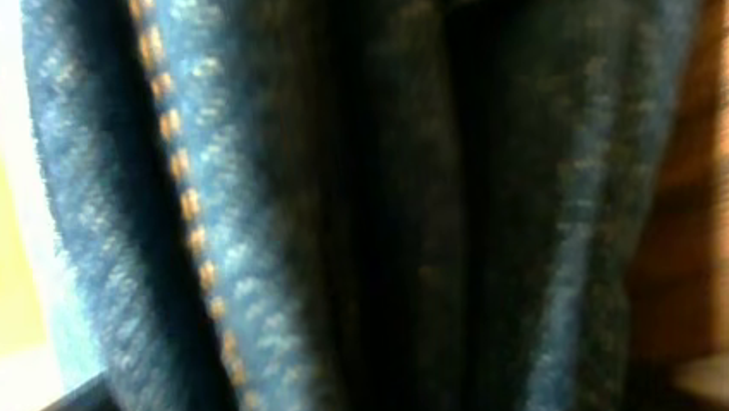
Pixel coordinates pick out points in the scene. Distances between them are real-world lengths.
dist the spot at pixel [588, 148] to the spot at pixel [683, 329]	1.4 in.
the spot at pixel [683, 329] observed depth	3.0 in.
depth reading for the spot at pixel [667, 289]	3.0 in.
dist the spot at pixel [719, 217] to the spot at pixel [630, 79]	1.0 in.
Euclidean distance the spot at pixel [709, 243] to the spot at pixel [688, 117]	0.7 in.
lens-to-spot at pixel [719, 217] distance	2.7 in.
